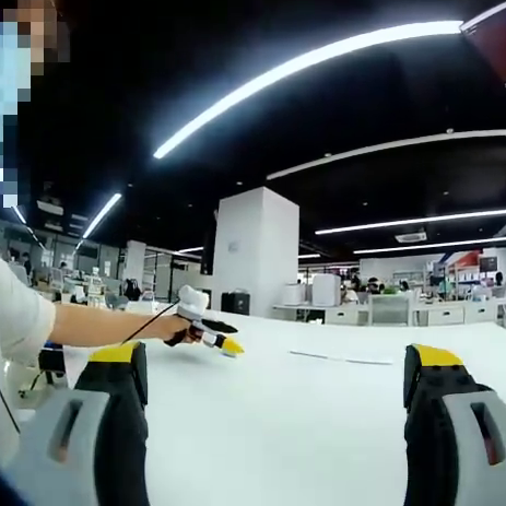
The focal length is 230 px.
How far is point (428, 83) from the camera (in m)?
1.481
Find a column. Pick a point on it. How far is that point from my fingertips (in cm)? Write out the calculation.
Where the fingertips would meet: pixel (294, 342), depth ~ 12.8 cm
Column: pixel (256, 248), depth ~ 345.0 cm
Forward = object depth - fingertip depth = 345.0 - 12.8 = 332.2 cm
Right of the fingertips ~ -29.6 cm
Down from the fingertips ~ -5.6 cm
Total distance = sqrt(forward**2 + right**2 + down**2) = sqrt(332.2**2 + (-29.6)**2 + (-5.6)**2) = 333.6 cm
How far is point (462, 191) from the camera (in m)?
3.152
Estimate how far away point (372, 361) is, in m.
0.498
